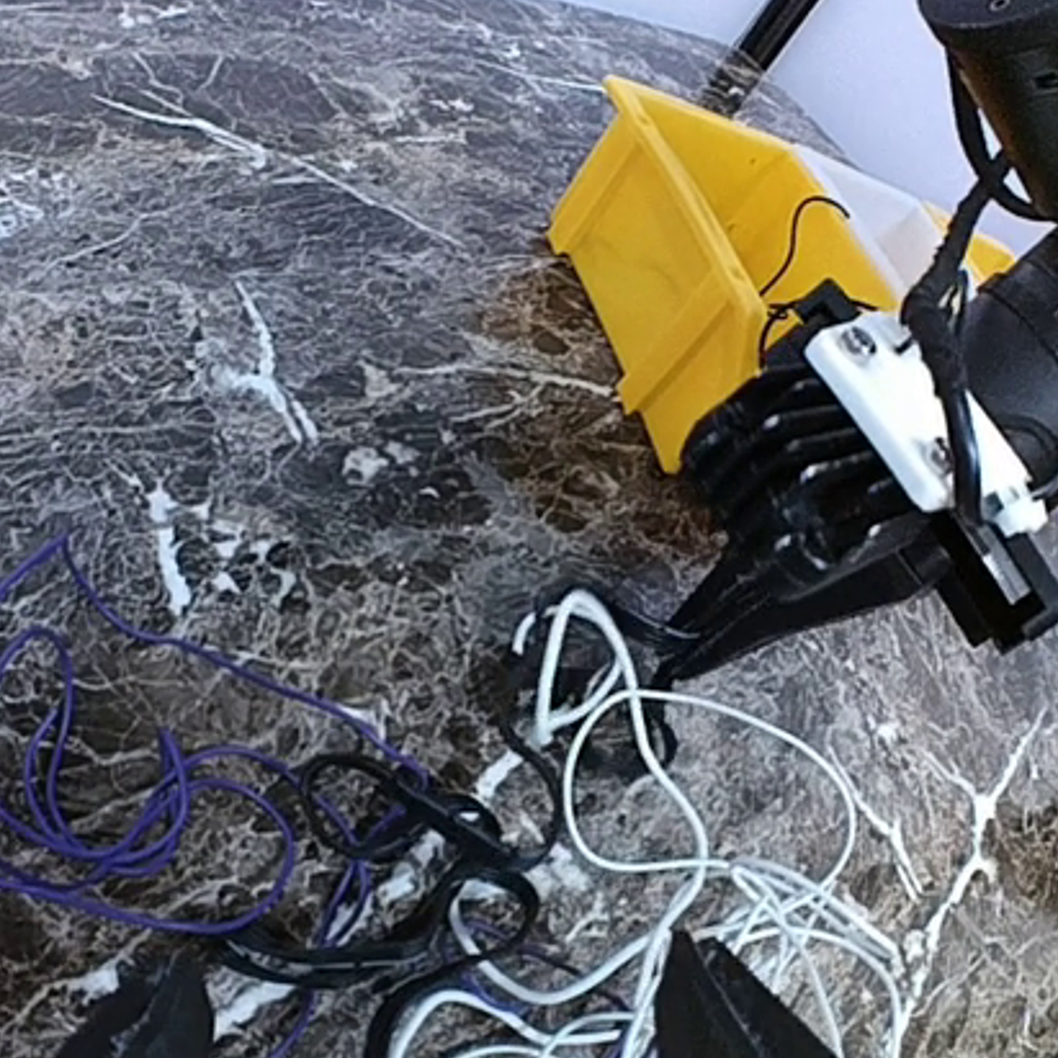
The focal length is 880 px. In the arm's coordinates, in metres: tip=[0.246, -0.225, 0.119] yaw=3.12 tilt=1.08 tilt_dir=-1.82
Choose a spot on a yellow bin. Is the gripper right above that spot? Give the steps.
Yellow bin: at (675, 214)
Spot straight below the gripper: (243, 1024)
Gap right in the picture ≈ 0.118 m
Gap up in the picture ≈ 0.263 m
Picture right, in the arm's axes = (cos(yaw), sin(yaw)) = (cos(3.12), sin(3.12)) = (-1.000, 0.022)
Picture up, in the arm's axes = (-sin(yaw), cos(yaw)) = (-0.022, -1.000)
Move = gap right · picture right + gap up · picture up = 0.118 · (-1.000, 0.022) + 0.263 · (-0.022, -1.000) = (-0.124, -0.260) m
Target = tip + move = (0.246, -0.225) + (-0.124, -0.260) = (0.122, -0.485) m
Length of the move = √((-0.124)² + (-0.260)²) = 0.288 m
Lined up (within 0.02 m)? 0.288 ≥ 0.02, so no
